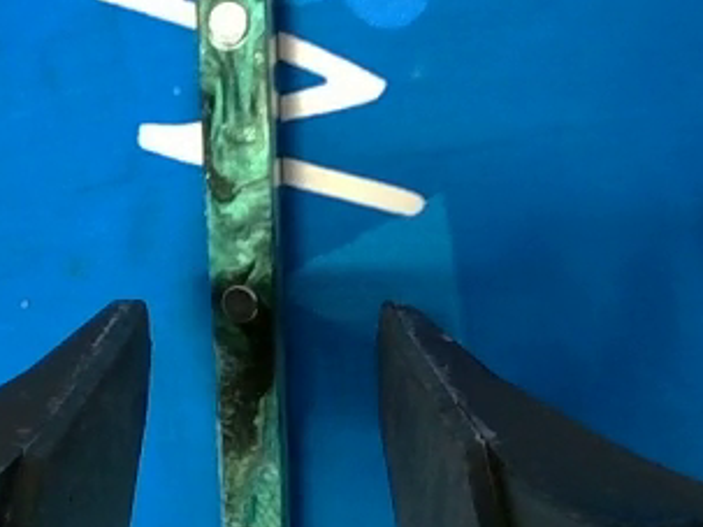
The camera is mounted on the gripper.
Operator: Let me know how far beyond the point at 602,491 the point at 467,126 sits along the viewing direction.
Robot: Approximately 6.3cm.
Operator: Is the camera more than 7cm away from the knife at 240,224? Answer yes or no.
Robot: yes
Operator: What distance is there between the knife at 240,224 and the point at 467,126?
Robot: It's about 3.9cm.
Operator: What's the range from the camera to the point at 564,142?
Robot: About 13.6cm from the camera.
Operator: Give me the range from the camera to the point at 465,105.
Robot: About 13.8cm.
